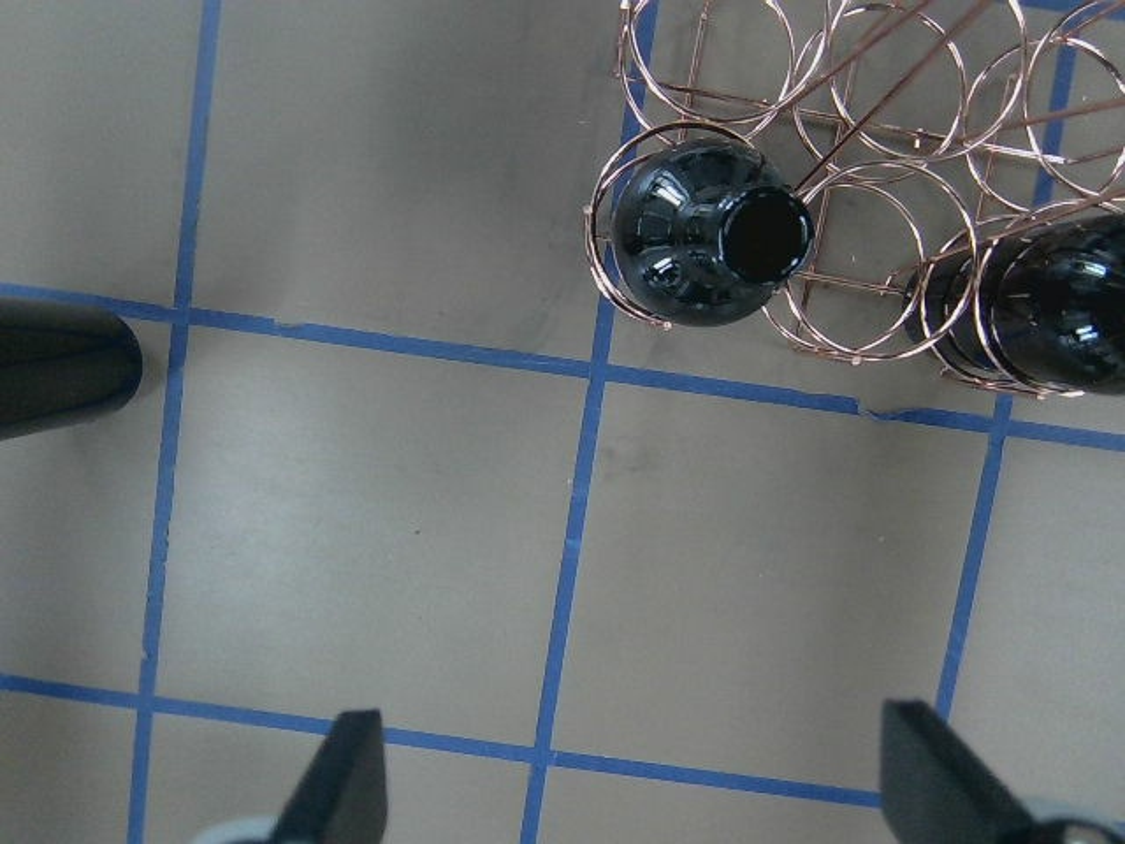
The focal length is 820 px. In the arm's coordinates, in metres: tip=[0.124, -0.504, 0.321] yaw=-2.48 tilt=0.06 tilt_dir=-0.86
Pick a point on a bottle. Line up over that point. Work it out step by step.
Bottle: at (712, 229)
Where the gripper would land: (590, 493)
Error right in the image ≈ 0.031 m
Error up in the image ≈ 0.106 m
Image right, in the arm's axes = (cos(yaw), sin(yaw)) = (cos(-2.48), sin(-2.48)) = (-0.789, -0.614)
Image up, in the arm's axes = (-sin(yaw), cos(yaw)) = (0.614, -0.789)
Move = error right * image right + error up * image up = 0.031 * (-0.789, -0.614) + 0.106 * (0.614, -0.789) = (0.041, -0.103) m
Goal = tip + move = (0.124, -0.504) + (0.041, -0.103) = (0.165, -0.607) m
Length of the move = sqrt(0.041^2 + (-0.103)^2) = 0.111 m
Lined up before the move (within 0.02 m)? 0.111 >= 0.02, so no
